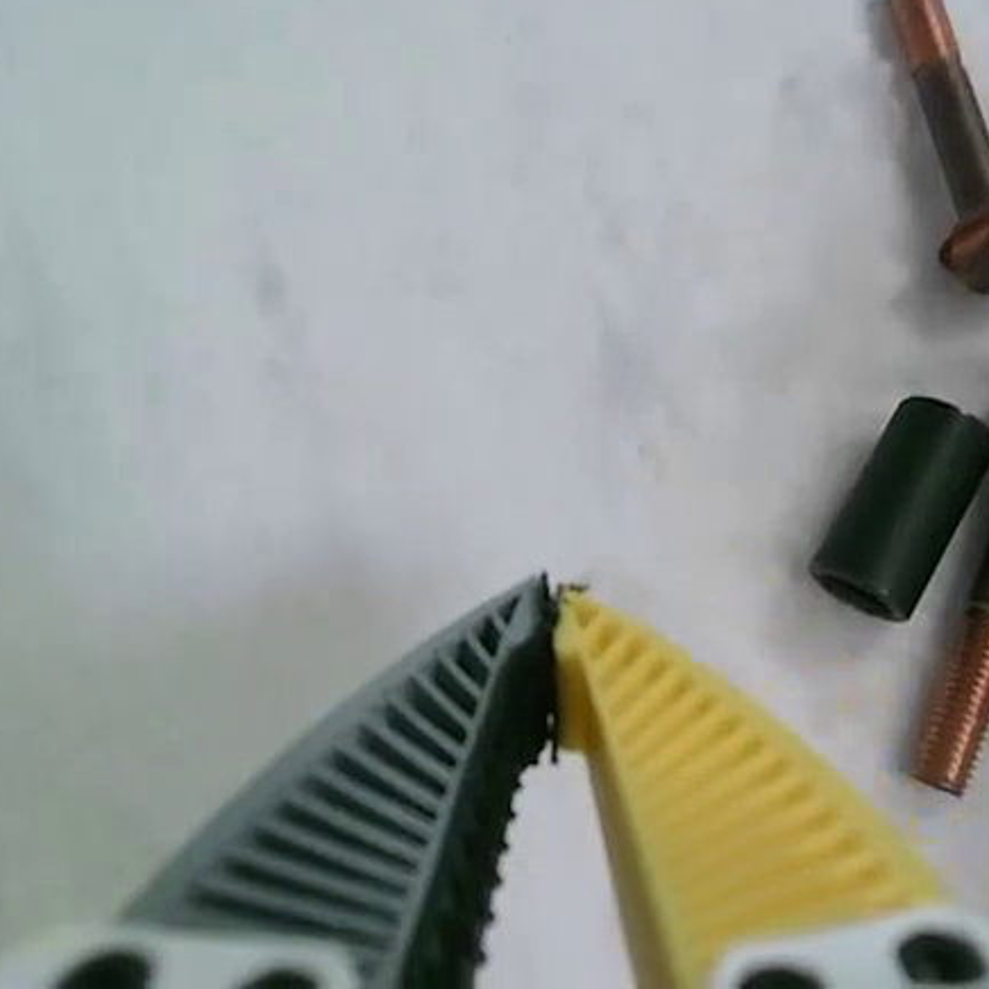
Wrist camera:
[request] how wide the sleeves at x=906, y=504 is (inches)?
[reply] Roughly 0.7 inches.
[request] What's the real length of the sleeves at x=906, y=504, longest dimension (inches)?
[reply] Roughly 1.5 inches.
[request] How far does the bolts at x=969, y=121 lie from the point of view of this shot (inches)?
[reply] Roughly 7.6 inches.
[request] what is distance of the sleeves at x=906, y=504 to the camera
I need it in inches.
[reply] Roughly 6.5 inches.
